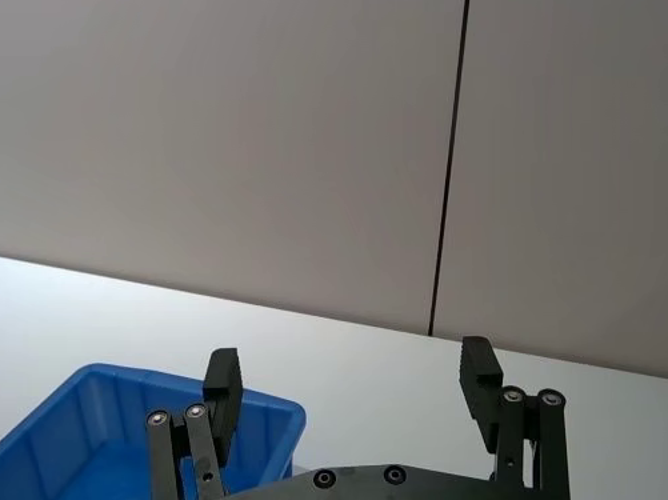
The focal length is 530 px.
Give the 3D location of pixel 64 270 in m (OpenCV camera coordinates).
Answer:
(-0.339, 0.025, 0.660)

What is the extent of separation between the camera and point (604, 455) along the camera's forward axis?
1.430 ft

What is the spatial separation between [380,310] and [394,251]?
0.251ft

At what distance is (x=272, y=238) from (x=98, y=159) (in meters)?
0.232

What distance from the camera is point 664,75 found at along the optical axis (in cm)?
41.8

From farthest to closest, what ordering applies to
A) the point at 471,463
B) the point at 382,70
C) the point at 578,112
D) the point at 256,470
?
1. the point at 382,70
2. the point at 578,112
3. the point at 471,463
4. the point at 256,470

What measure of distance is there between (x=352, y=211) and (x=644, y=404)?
33.3 centimetres

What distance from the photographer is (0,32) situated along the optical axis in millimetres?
571

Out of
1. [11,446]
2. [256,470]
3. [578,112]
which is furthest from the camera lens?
[578,112]

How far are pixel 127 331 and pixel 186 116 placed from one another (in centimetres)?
23.8

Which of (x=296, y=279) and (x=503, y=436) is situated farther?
(x=296, y=279)

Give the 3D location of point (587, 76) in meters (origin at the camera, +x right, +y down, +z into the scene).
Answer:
(0.214, -0.147, 0.435)

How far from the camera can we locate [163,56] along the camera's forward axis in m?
0.538

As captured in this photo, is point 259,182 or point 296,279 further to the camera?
point 296,279

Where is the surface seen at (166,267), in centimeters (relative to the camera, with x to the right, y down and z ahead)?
(-20.9, 2.1, 65.5)

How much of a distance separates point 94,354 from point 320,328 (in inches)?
9.08

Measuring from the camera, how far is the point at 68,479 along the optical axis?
0.380 meters

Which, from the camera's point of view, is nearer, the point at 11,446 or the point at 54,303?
the point at 11,446

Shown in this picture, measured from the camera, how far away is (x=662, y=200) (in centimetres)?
46.1

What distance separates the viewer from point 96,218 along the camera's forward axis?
0.655m

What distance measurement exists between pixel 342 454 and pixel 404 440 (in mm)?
54

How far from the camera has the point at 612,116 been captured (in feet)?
1.452

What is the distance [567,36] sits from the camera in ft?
1.400
